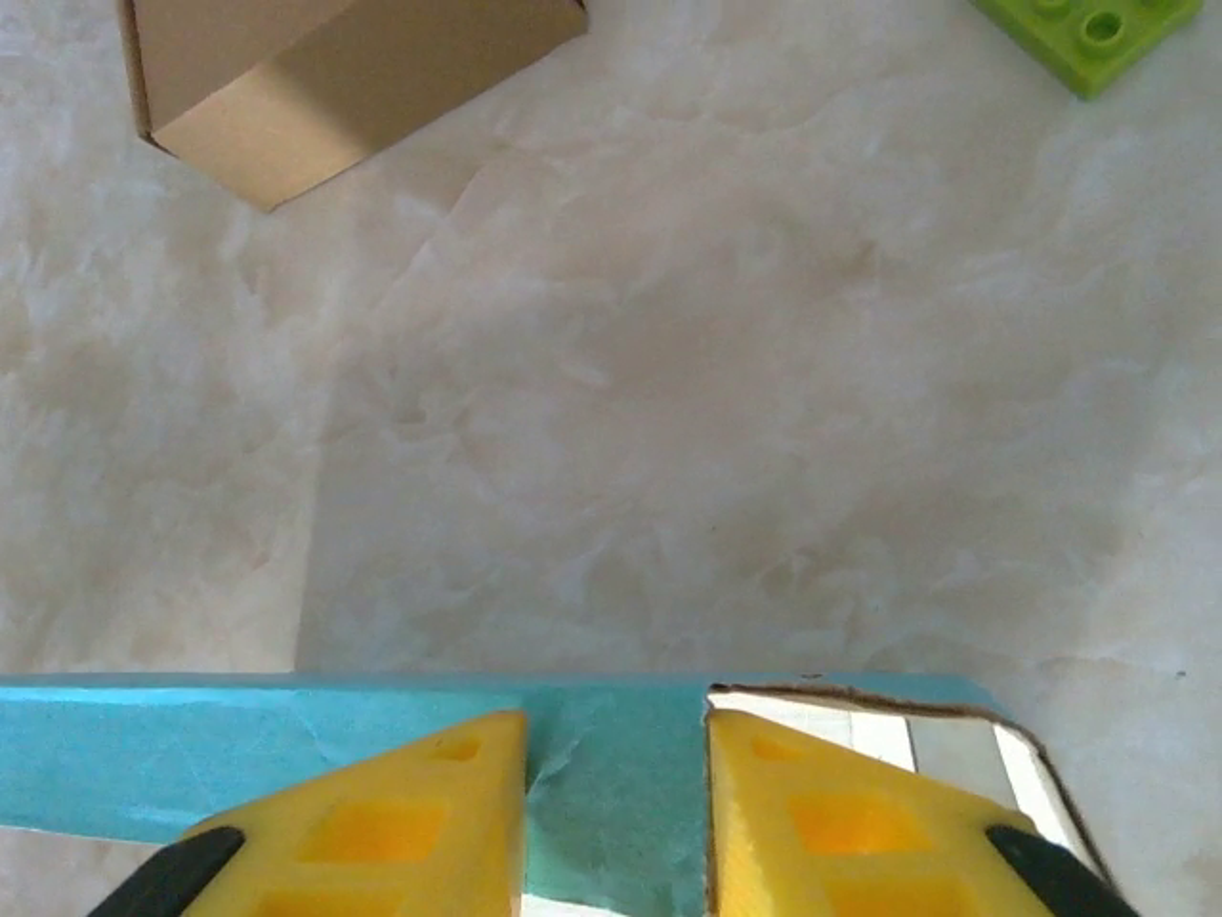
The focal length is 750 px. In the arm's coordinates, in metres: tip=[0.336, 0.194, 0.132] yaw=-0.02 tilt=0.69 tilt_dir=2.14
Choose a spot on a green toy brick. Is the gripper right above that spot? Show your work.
Green toy brick: at (1089, 39)
Where the gripper would land: (616, 750)
Offset right in the image ≈ 0.075 m
Offset up in the image ≈ 0.146 m
Image right, in the arm's axes = (cos(yaw), sin(yaw)) = (cos(-0.02), sin(-0.02)) = (1.000, -0.020)
Image up, in the arm's axes = (-sin(yaw), cos(yaw)) = (0.020, 1.000)
Move = offset right × image right + offset up × image up = 0.075 × (1.000, -0.020) + 0.146 × (0.020, 1.000) = (0.078, 0.144) m
Goal = tip + move = (0.336, 0.194) + (0.078, 0.144) = (0.414, 0.338) m
Distance to move = √(0.078² + 0.144²) = 0.164 m
Lined up (within 0.02 m)? 0.164 ≥ 0.02, so no
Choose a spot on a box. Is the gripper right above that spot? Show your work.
Box: at (270, 94)
Where the gripper would land: (616, 750)
Offset right in the image ≈ -0.160 m
Offset up in the image ≈ 0.175 m
Image right, in the arm's axes = (cos(yaw), sin(yaw)) = (cos(-0.02), sin(-0.02)) = (1.000, -0.020)
Image up, in the arm's axes = (-sin(yaw), cos(yaw)) = (0.020, 1.000)
Move = offset right × image right + offset up × image up = -0.160 × (1.000, -0.020) + 0.175 × (0.020, 1.000) = (-0.157, 0.178) m
Goal = tip + move = (0.336, 0.194) + (-0.157, 0.178) = (0.179, 0.372) m
Distance to move = √((-0.157)² + 0.178²) = 0.237 m
Lined up (within 0.02 m)? 0.237 ≥ 0.02, so no
